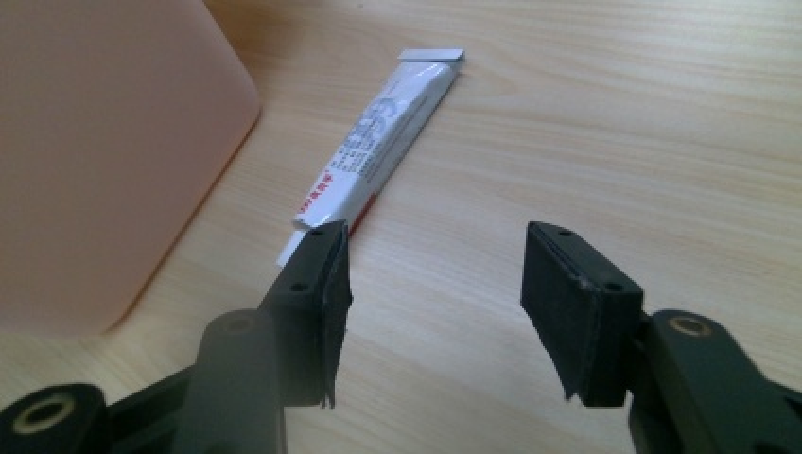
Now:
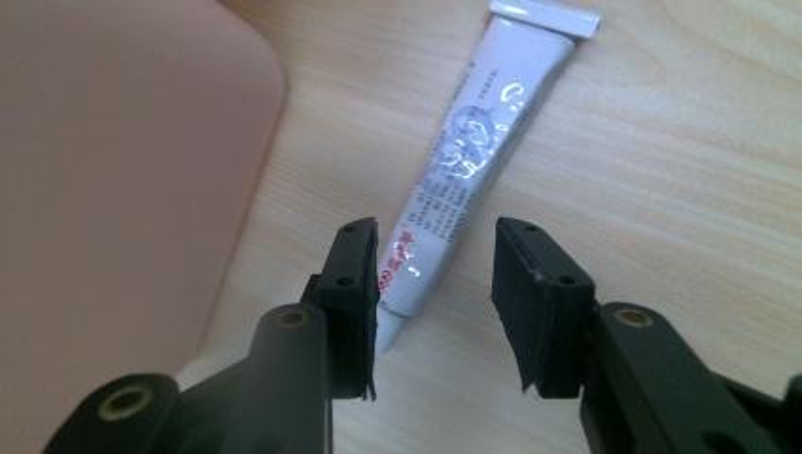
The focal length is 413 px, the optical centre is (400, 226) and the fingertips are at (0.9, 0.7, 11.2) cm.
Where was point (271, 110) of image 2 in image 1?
[247, 119]
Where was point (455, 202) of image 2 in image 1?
[366, 149]
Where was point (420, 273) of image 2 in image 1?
[335, 199]
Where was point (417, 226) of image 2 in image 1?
[336, 170]
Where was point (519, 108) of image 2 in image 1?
[414, 97]
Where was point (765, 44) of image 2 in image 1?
[574, 70]
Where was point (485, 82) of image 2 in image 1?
[392, 86]
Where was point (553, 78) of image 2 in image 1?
[440, 90]
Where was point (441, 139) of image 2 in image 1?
[360, 118]
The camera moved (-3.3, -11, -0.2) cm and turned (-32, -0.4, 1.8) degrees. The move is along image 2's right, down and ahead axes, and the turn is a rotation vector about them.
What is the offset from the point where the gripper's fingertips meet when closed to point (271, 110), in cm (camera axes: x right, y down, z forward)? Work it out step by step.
Same point in image 1: (247, 119)
Lens distortion: small
Corrected for the turn = (247, 119) rotated by (32, 0.4, -1.8) degrees = (181, -200)
Disparity in y = -200 - 110 = -310 px
Pixels from centre = -200 - 226 = -426 px
Depth = (focal length * move down - pixels from centre * move ahead) / disparity = (413 * (-11) - (-426) * (-0.2)) / (-310) = (-4543 - 85.2) / (-310) = -4628.2 / (-310) = 14.9 cm
Right of the camera = (x - centre x) * depth / focal length = (271 - 400) * 14.9 / 413 = -4.7 cm
Down from the camera = (y - centre y) * depth / focal length = (110 - 226) * 14.9 / 413 = -4.2 cm
Offset = (right, down, depth) - fingertips = (-4.7, -4.2, 14.9) - (0.9, 0.7, 11.2) = (-5.6, -4.9, 3.7) cm
Is that point where the fingertips would close? no
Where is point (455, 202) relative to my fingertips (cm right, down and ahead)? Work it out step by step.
Same point in image 1: (366, 149)
Lens distortion: small
Corrected for the turn = (366, 149) rotated by (32, 0.4, -1.8) degrees = (350, -151)
Disparity in y = -151 - 202 = -353 px
Pixels from centre = -151 - 226 = -377 px
Depth = (focal length * move down - pixels from centre * move ahead) / disparity = (413 * (-11) - (-377) * (-0.2)) / (-353) = (-4543 - 75.4) / (-353) = -4618.4 / (-353) = 13.1 cm
Right of the camera = (x - centre x) * depth / focal length = (455 - 400) * 13.1 / 413 = 1.7 cm
Down from the camera = (y - centre y) * depth / focal length = (202 - 226) * 13.1 / 413 = -0.8 cm
Offset = (right, down, depth) - fingertips = (1.7, -0.8, 13.1) - (0.9, 0.7, 11.2) = (0.8, -1.5, 1.9) cm
Is that point where the fingertips would close? no
